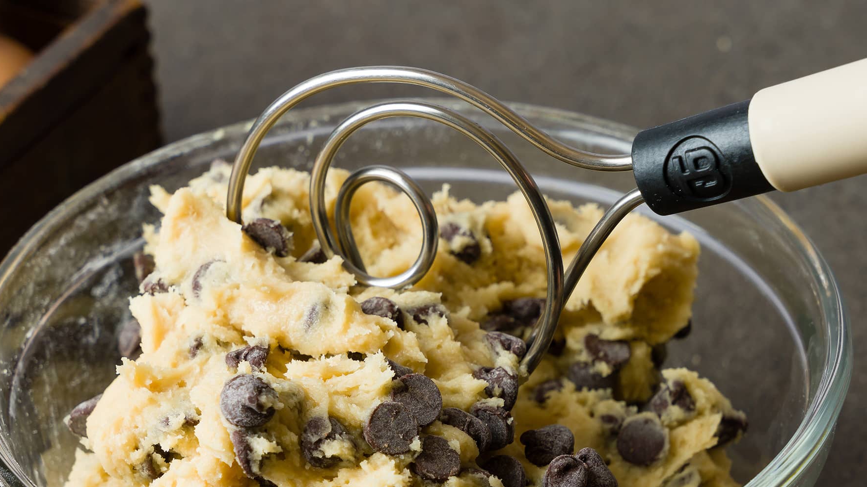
Point (554, 95) is more remote from the camera than point (226, 476) by 38 cm.
The depth of the black plastic ferrule is 40 cm.
The distance of point (226, 476) from point (799, 249) is about 20 cm.
Depth comparison of point (866, 264) and point (799, 249): the farther is point (866, 264).
